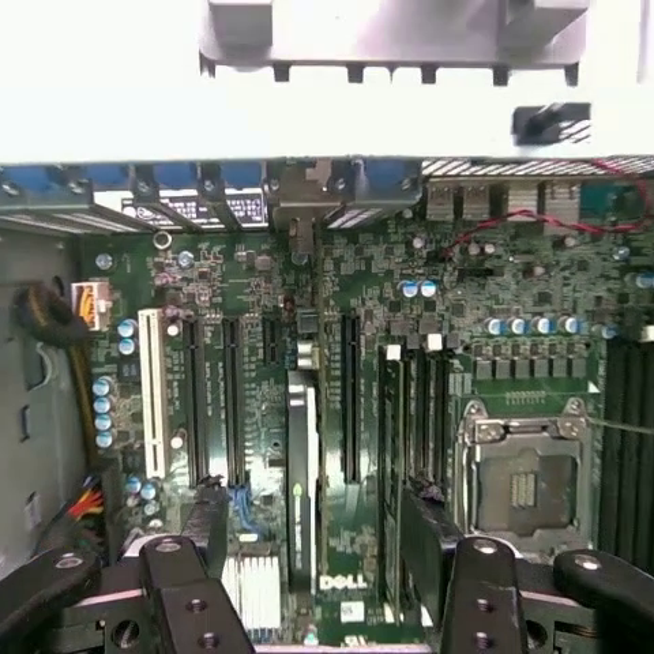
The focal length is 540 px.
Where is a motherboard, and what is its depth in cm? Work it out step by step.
Position in the image: (432, 348)
Opposite edges: (96, 437), (610, 395)
Apparent size = √((610 − 96)² + (437 − 395)²) = 516 px
Actual size ≈ 27.6 cm
Depth = focal length × actual size ÷ apparent size = 540 × 27.6 ÷ 516 = 28.9 cm
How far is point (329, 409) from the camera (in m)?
0.286
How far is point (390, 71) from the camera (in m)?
0.287
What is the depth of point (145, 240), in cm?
27.3
